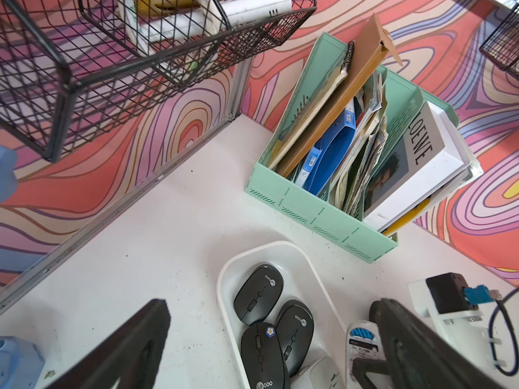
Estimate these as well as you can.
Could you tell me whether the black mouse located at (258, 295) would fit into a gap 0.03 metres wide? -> nope
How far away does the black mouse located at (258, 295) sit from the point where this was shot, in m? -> 0.349 metres
